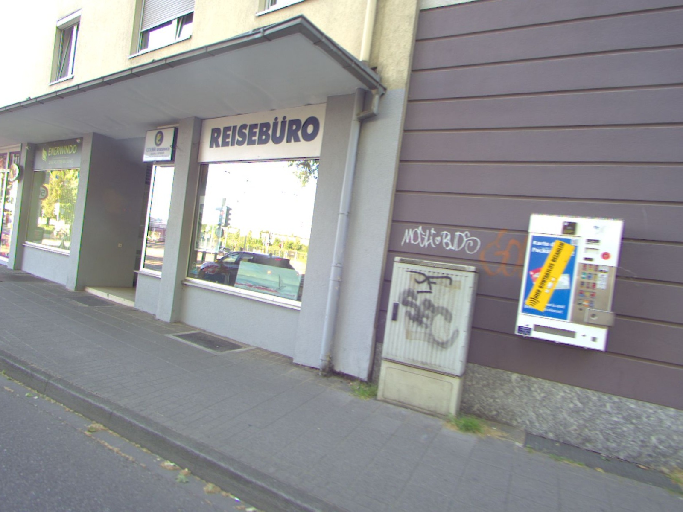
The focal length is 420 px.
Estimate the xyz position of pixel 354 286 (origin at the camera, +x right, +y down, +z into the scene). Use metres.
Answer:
(0.14, 0.33, 4.66)

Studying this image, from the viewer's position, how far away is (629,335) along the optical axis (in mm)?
3615

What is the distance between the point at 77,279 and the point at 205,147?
170 inches

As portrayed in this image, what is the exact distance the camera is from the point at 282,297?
18.5 ft

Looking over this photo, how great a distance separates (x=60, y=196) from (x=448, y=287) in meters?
10.9

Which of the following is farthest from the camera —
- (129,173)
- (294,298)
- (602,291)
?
(129,173)

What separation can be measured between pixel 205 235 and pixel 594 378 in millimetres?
5280

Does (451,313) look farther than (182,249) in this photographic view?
No

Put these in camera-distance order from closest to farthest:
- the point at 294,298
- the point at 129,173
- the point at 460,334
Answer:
the point at 460,334
the point at 294,298
the point at 129,173

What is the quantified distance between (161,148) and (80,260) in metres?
3.31

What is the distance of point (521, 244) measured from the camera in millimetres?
4020

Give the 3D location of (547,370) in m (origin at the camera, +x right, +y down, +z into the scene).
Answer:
(1.82, 0.98, 3.81)

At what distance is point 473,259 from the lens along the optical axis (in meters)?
4.20

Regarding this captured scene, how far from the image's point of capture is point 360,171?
15.6ft

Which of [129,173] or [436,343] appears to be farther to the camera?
[129,173]

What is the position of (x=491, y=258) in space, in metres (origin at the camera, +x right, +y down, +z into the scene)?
(1.43, 0.02, 4.12)

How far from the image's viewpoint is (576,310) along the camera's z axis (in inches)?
139

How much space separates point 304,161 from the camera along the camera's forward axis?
18.6 feet

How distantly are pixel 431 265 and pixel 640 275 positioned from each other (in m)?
1.67

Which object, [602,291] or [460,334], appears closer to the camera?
[602,291]

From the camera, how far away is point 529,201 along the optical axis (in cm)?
402

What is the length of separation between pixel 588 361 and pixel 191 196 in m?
5.63

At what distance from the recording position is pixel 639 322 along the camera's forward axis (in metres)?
3.60
